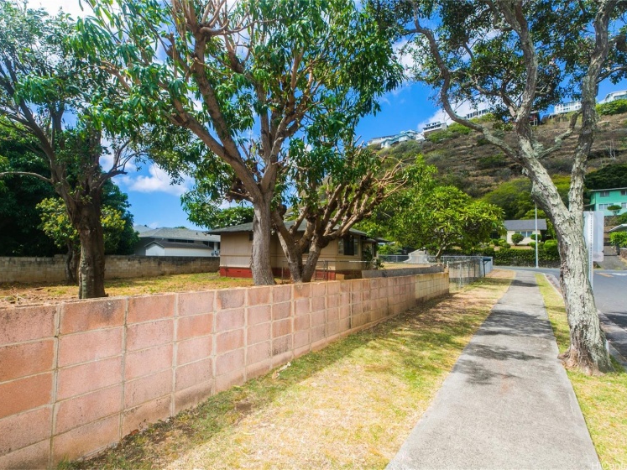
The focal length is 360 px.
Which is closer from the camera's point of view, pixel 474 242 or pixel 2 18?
pixel 2 18

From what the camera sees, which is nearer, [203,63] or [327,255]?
[203,63]

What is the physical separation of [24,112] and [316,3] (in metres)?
9.05

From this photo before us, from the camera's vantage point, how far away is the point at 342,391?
4043mm

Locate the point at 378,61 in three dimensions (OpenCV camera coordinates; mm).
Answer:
(1157, -3111, 6402)

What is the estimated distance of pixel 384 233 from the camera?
22.1m

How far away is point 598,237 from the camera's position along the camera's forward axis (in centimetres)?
584

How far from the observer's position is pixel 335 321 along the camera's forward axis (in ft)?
20.0

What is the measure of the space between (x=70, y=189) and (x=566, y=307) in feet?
41.2

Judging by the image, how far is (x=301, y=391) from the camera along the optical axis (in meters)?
3.99

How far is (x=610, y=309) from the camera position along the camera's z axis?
10837mm

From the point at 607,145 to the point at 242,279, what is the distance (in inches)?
3408

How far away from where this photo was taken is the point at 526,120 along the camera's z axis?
6.08 meters

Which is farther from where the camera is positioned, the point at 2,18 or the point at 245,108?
the point at 2,18

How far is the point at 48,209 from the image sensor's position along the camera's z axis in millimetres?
16149

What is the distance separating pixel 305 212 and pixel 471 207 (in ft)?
49.7

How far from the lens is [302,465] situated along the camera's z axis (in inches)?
104

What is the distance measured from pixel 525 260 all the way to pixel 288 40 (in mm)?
47485

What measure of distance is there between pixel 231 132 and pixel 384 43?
3179mm

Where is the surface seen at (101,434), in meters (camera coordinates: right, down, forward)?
(-1.60, 1.51, 2.67)

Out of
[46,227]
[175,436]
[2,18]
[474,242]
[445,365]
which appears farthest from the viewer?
[474,242]

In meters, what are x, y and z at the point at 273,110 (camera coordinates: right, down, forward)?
(-0.82, -2.54, 7.23)

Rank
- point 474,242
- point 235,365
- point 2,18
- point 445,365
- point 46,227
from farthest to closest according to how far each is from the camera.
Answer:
point 474,242 > point 46,227 > point 2,18 > point 445,365 > point 235,365
